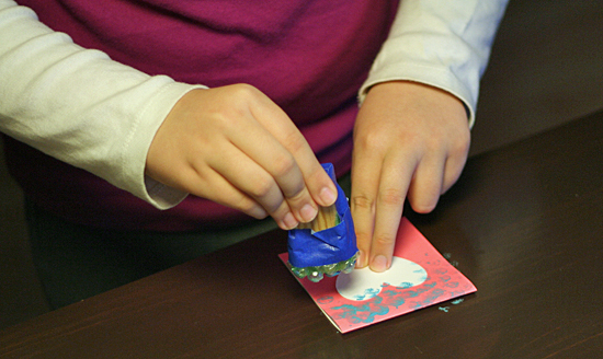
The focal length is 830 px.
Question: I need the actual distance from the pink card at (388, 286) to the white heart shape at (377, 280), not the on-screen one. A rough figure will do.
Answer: 0.01 metres.

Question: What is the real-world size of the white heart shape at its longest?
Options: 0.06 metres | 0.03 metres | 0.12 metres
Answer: 0.06 metres

